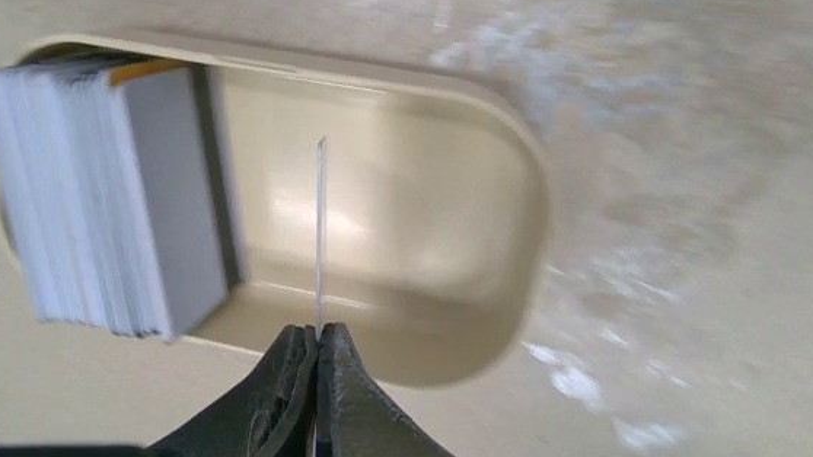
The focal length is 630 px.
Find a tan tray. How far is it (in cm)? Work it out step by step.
Location: (434, 163)
Opposite edges: (254, 349), (299, 54)
Size in the image = sqrt((299 - 254)**2 + (349 - 54)**2) = 298 px
True size ~ 10.9 cm
Distance from the camera = focal length * true size / size in the image = 630 * 10.9 / 298 = 23.0 cm
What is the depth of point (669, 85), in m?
0.203
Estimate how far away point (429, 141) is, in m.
0.224
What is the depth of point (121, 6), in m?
0.230
